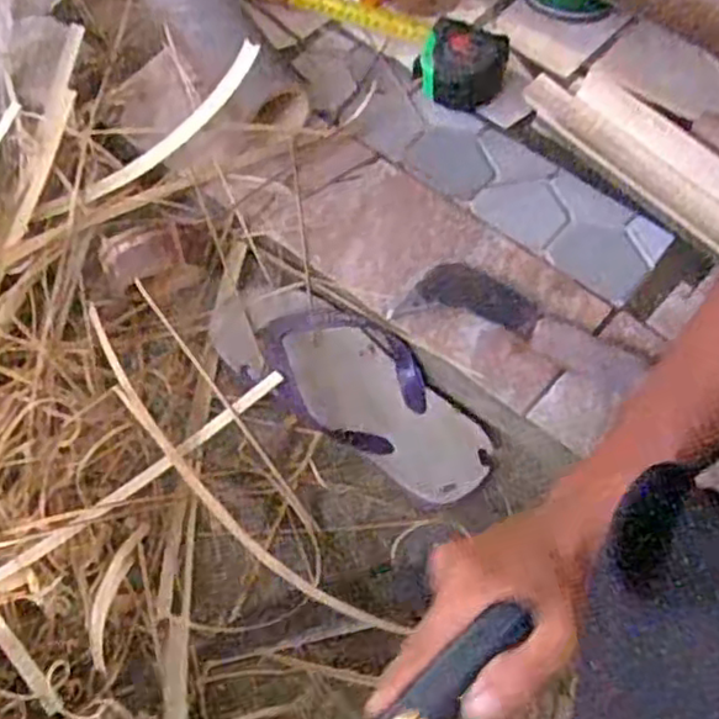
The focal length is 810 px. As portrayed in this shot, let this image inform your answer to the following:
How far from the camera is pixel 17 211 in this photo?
661 millimetres

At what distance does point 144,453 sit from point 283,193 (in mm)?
261

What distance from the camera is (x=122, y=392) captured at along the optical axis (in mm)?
604

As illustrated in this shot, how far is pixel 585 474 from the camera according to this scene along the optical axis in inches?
18.09

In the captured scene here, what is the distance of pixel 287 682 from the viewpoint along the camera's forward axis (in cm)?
56.1

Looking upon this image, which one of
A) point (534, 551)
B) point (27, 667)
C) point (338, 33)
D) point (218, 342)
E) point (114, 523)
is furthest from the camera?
point (338, 33)

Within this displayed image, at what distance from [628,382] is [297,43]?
0.454 metres

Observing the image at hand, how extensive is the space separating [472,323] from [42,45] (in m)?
0.475

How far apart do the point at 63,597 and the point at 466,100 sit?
0.554 metres

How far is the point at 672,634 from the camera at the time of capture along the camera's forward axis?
1.400 ft

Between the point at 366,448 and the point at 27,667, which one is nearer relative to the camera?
the point at 27,667

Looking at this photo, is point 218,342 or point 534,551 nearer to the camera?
point 534,551

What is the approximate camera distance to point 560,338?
64.5 centimetres

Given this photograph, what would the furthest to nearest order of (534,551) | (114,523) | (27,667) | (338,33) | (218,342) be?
(338,33), (218,342), (114,523), (27,667), (534,551)

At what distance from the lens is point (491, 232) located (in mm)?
717

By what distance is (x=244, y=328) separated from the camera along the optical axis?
2.275ft

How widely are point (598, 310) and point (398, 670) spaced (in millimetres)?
373

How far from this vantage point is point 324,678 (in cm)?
56.3

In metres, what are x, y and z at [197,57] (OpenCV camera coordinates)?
(-0.153, -0.283, 0.765)

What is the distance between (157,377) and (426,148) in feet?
1.052

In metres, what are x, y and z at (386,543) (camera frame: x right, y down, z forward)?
(0.020, 0.141, 0.614)

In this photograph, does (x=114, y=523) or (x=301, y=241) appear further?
(x=301, y=241)

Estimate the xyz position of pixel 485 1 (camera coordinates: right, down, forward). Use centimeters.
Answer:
(12.4, -35.7, 84.1)
